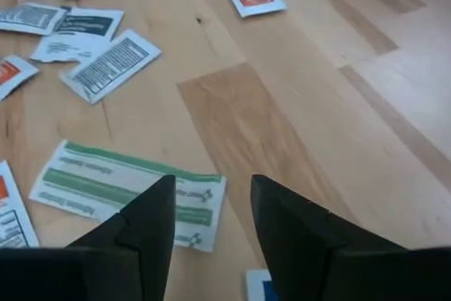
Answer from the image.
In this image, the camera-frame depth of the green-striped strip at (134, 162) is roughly 15cm.
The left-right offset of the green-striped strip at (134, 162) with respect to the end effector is 4cm to the left.
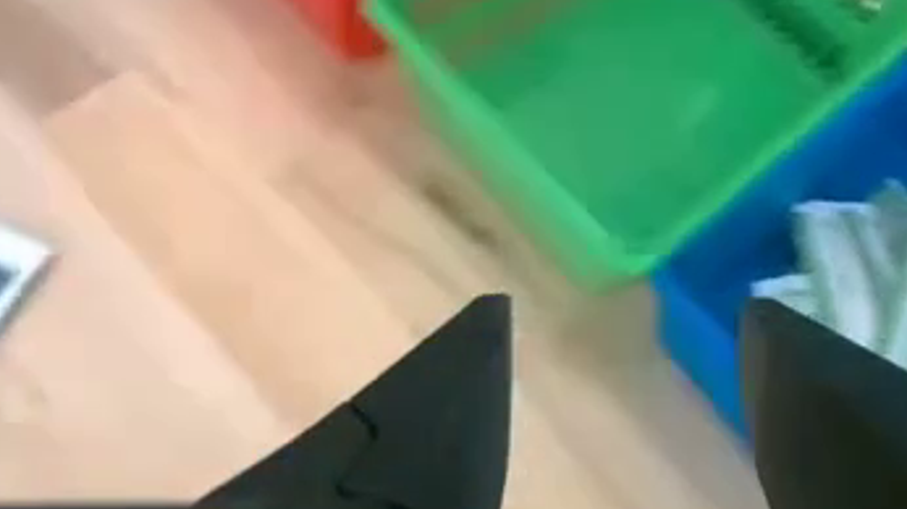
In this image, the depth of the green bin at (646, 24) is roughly 32cm.
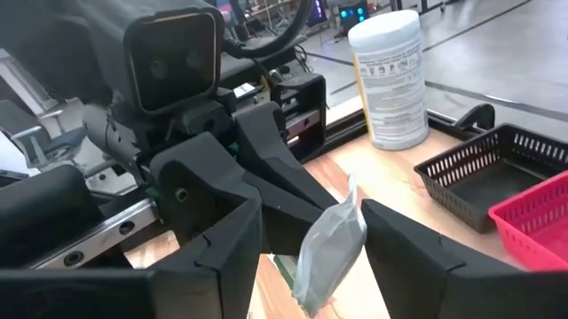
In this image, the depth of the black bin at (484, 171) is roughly 41cm.
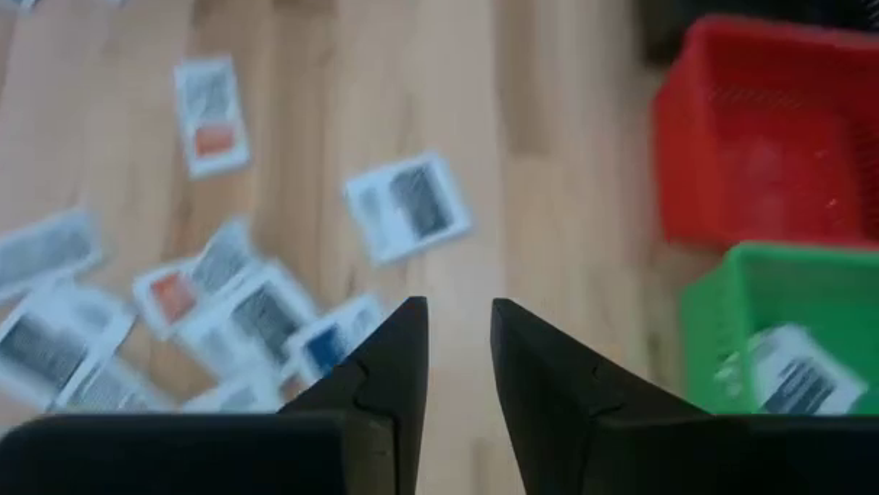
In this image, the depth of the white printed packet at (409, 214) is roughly 25cm.
